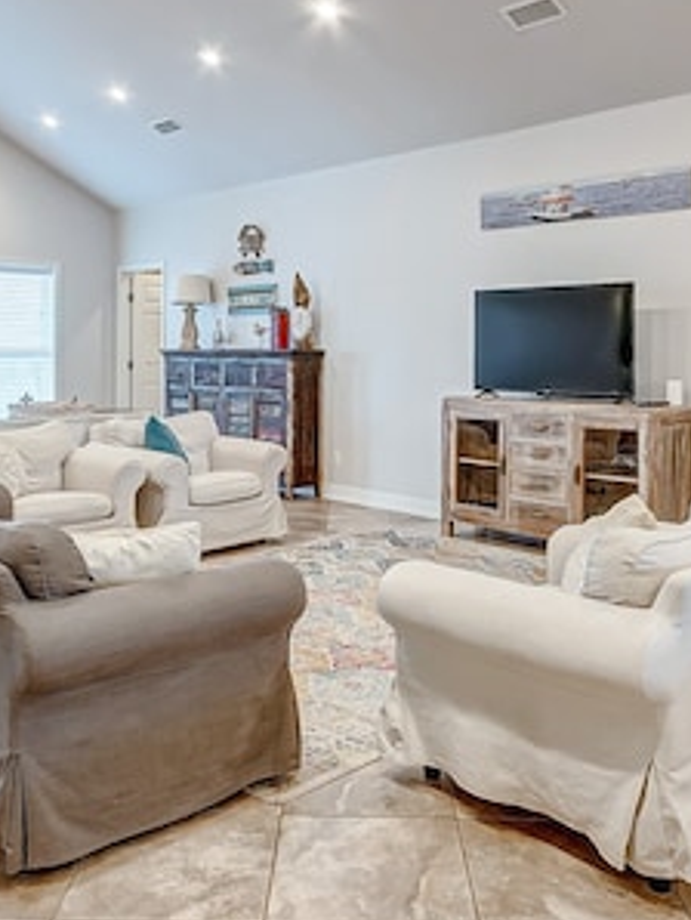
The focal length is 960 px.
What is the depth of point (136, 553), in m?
2.667
